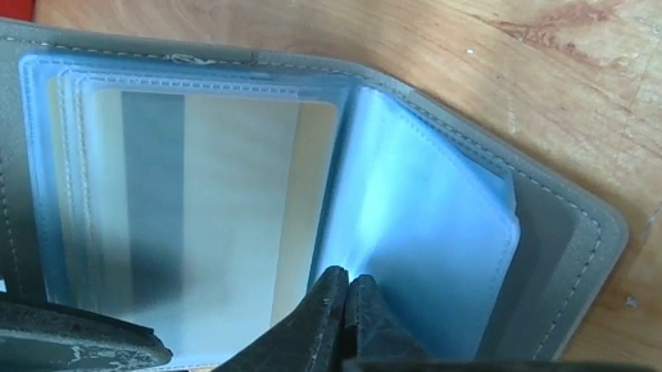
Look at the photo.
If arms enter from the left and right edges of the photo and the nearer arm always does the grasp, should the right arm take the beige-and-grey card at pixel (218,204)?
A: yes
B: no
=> B: no
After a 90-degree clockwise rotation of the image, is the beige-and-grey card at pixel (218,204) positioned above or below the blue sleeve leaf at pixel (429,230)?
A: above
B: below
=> A: above
